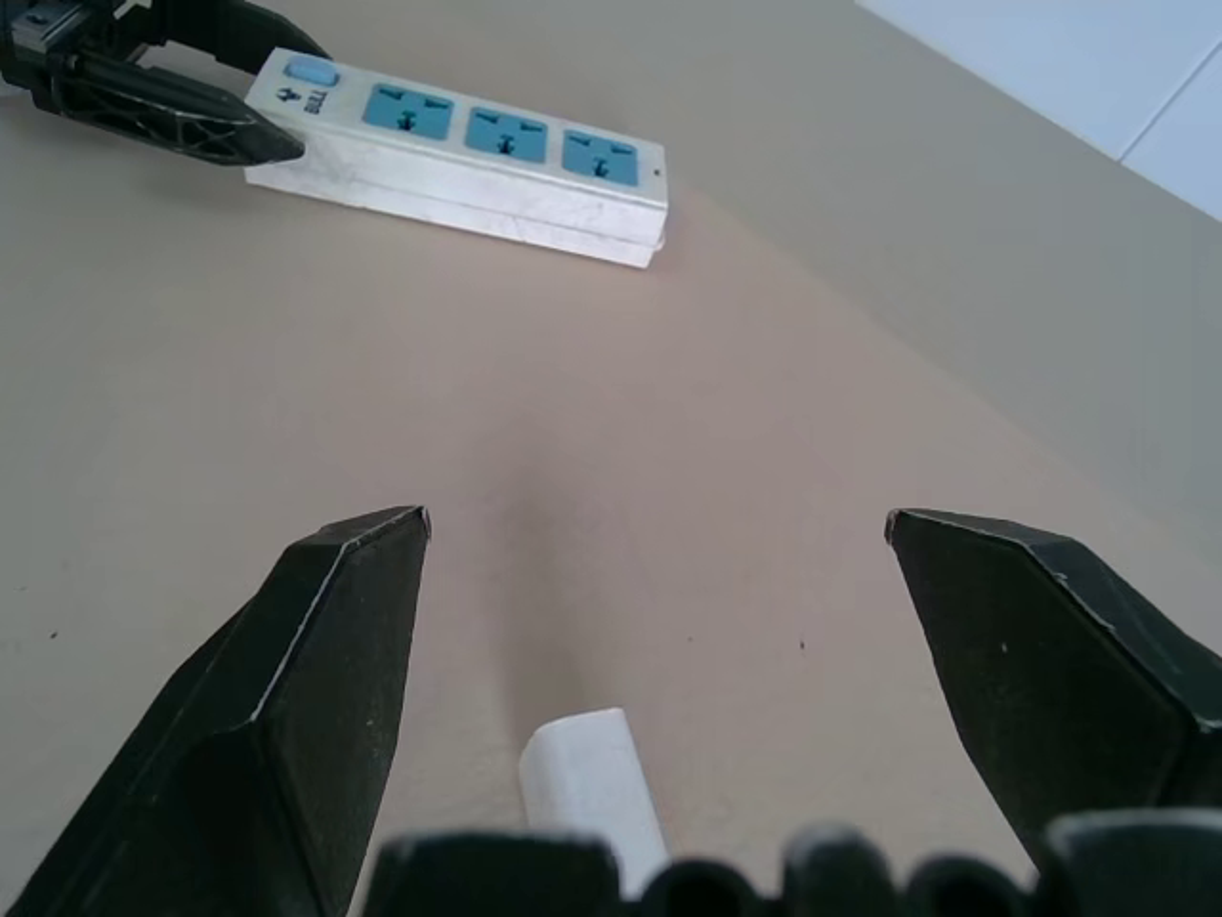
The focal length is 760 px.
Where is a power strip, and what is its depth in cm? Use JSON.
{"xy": [401, 148], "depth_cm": 29.7}
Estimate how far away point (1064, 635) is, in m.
0.07
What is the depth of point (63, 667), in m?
0.19
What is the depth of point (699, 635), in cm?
25.5
